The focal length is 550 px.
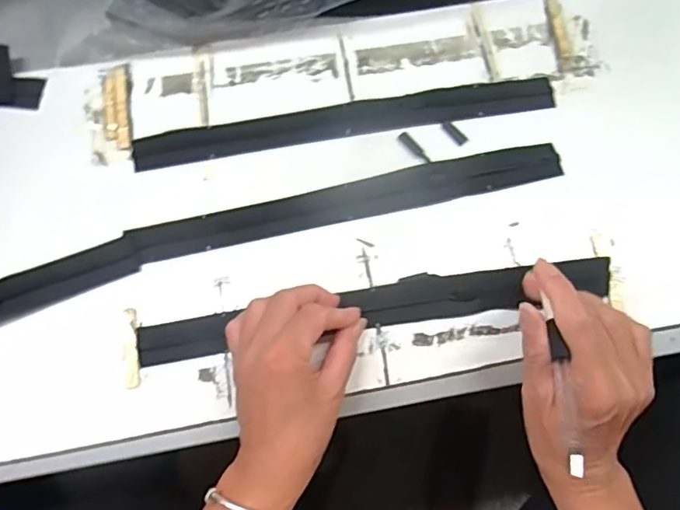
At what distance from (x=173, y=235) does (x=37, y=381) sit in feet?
1.248

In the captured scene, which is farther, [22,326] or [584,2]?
[22,326]

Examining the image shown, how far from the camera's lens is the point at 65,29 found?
1.487 ft

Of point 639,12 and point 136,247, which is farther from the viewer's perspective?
point 639,12

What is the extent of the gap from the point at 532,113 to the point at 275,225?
0.777 ft

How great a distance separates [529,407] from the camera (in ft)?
1.163

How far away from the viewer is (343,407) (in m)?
0.397

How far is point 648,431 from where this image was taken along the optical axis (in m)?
0.501

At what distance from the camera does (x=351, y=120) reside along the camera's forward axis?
1.506ft

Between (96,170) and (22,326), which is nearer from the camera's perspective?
(96,170)

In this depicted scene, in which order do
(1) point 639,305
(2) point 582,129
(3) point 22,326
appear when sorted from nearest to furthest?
(1) point 639,305 → (2) point 582,129 → (3) point 22,326

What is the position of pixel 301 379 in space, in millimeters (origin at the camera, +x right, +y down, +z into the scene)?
(-24, 79, 351)

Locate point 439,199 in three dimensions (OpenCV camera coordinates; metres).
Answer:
(0.080, -0.045, 0.438)

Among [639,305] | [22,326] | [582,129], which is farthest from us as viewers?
[22,326]

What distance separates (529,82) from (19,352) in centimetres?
63.3

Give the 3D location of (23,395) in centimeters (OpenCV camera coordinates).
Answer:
(-38.1, 16.9, 67.6)

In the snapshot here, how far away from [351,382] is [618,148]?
0.960 ft

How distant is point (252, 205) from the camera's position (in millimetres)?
442

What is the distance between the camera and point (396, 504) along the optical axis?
1.041 metres

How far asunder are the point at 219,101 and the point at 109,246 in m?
0.151

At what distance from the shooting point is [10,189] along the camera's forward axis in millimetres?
447

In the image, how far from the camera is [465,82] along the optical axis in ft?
1.544

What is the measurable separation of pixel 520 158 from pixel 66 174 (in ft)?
1.208
